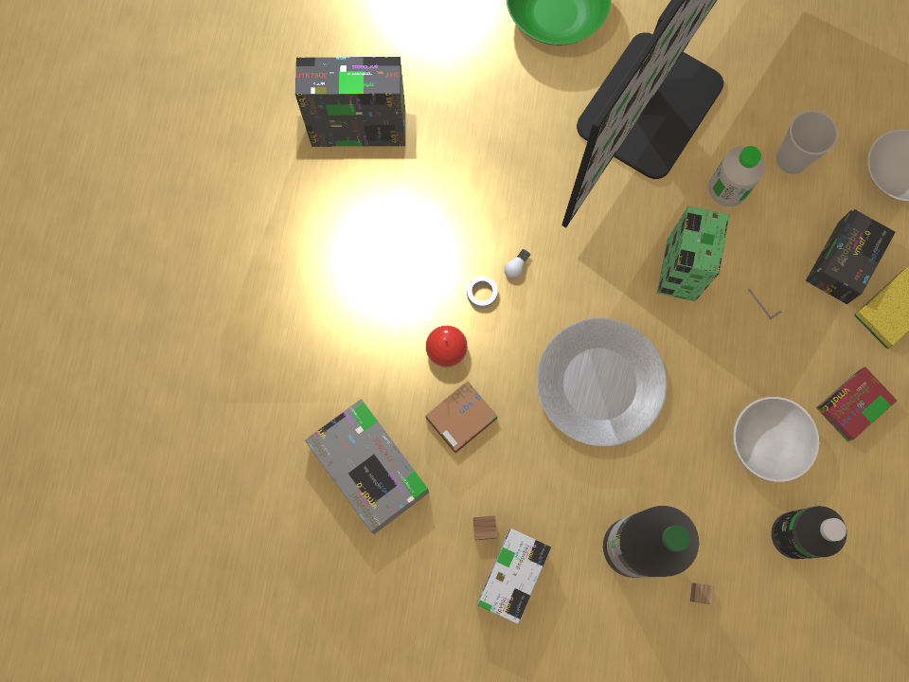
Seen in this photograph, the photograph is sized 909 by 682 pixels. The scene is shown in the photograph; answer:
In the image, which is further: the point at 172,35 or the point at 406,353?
the point at 172,35

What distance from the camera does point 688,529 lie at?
1272mm

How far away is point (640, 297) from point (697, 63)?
1.349 feet

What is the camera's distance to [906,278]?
1595 mm

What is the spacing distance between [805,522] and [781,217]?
505mm

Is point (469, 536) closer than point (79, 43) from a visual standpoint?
Yes

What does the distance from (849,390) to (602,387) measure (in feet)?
1.213

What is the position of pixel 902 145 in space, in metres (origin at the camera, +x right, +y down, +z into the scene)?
(0.724, -0.316, 1.661)

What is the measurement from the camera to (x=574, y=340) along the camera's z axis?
5.192 feet

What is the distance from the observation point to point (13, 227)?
1.635 metres

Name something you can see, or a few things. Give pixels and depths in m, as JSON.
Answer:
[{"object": "plate", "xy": [601, 382], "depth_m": 1.577}, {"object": "monitor", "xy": [633, 94], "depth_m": 1.337}]

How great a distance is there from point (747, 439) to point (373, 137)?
74.6 cm

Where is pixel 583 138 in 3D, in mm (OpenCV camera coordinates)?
(210, -328, 1671)

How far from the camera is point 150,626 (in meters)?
1.496

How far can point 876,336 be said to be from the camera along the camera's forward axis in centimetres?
159.4

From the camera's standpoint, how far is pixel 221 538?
1.525 metres

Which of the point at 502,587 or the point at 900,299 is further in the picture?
the point at 900,299

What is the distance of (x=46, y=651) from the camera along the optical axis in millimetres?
1487
